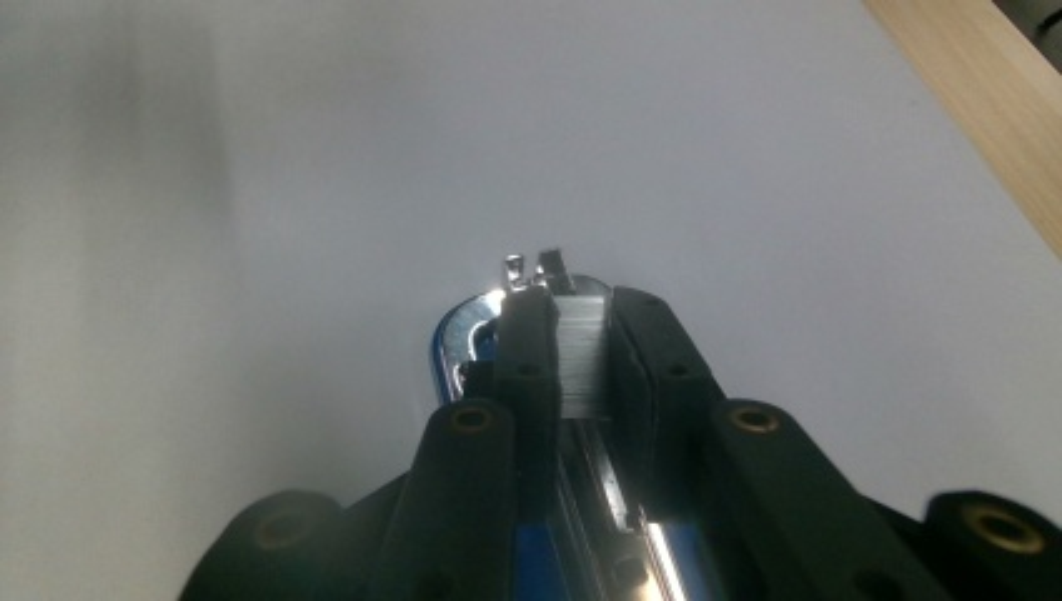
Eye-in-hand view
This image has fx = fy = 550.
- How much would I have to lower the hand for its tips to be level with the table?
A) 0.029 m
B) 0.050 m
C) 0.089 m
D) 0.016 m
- B
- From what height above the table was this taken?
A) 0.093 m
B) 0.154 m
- B
